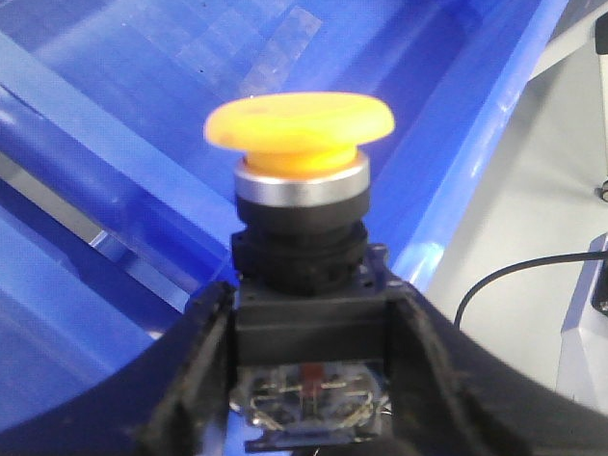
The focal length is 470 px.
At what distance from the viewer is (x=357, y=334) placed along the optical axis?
105mm

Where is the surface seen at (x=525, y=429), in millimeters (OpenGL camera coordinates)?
(27, -25, -60)

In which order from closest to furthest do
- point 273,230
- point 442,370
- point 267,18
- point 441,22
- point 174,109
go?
point 442,370 → point 273,230 → point 174,109 → point 267,18 → point 441,22

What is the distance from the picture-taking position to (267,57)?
422 millimetres

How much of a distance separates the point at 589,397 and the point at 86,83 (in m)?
0.457

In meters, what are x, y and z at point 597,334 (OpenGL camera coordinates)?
(0.243, -0.087, -0.398)

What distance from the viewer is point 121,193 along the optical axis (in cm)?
18.3

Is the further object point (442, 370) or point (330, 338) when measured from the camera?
point (330, 338)

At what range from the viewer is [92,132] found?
175 mm

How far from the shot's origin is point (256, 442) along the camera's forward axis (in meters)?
0.109

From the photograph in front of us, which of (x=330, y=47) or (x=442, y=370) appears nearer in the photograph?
(x=442, y=370)

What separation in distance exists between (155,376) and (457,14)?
543mm

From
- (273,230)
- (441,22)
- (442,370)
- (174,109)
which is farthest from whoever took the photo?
(441,22)

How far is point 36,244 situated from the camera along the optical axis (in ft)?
0.509

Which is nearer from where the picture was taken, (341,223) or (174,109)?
(341,223)

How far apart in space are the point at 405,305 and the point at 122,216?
0.134 metres

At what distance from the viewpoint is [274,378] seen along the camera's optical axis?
0.349 ft

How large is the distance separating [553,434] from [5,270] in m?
0.153

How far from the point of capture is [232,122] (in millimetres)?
92

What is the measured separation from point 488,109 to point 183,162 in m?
0.222

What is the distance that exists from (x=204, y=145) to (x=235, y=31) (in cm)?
12.6

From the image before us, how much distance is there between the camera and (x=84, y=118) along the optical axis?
17.6 centimetres

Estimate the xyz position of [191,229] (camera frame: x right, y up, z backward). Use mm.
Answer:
(-43, -1, -183)
